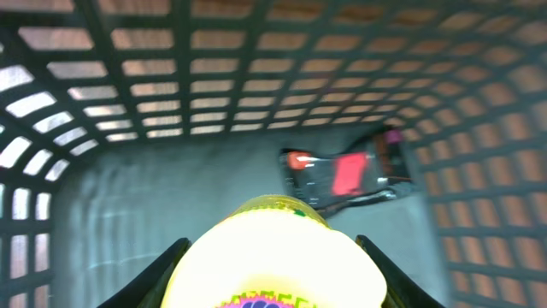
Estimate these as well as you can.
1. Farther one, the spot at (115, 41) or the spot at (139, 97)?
The spot at (139, 97).
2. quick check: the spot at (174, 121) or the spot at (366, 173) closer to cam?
The spot at (174, 121).
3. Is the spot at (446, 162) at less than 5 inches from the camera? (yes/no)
No.
